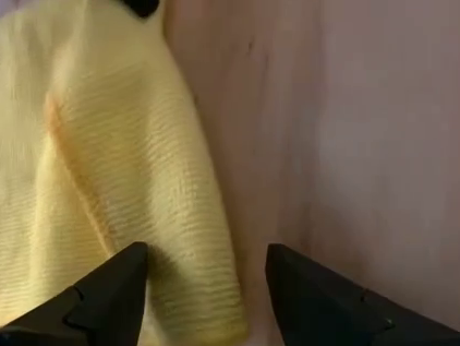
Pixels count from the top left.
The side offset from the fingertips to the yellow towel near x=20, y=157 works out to 78 mm to the left.
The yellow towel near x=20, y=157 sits 147 mm from the camera.
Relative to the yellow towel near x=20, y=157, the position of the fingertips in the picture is lower.
